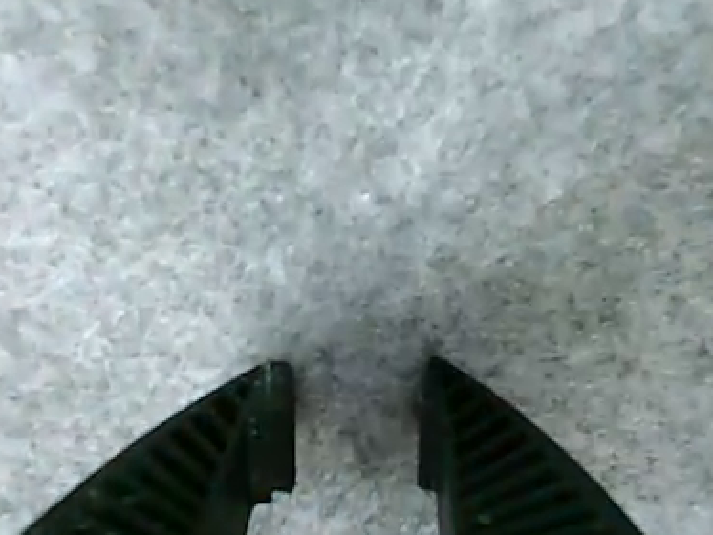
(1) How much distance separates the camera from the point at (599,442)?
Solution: approximately 0.128 metres
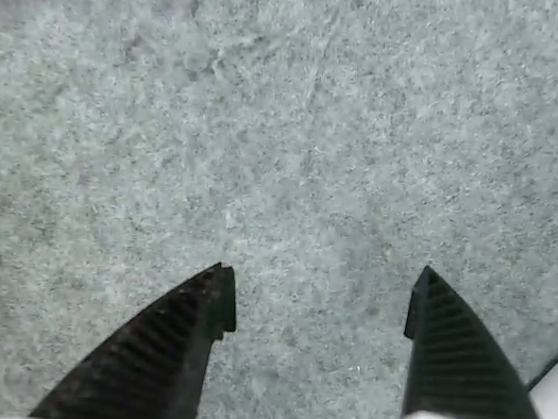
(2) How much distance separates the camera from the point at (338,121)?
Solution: approximately 0.177 metres
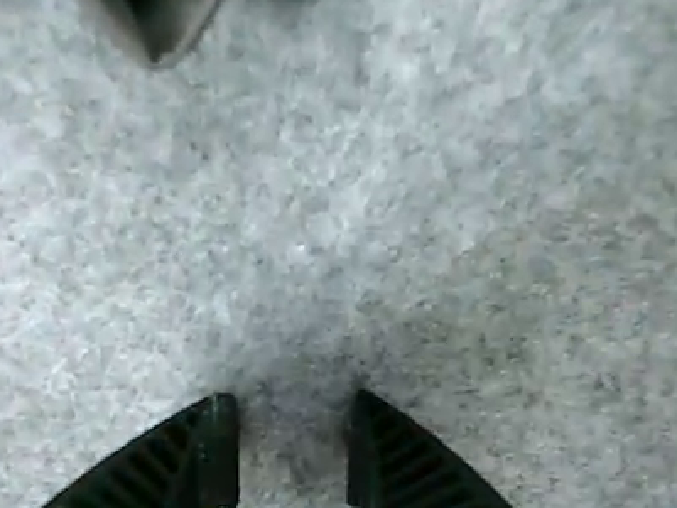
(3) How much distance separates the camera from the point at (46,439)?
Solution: approximately 0.120 metres
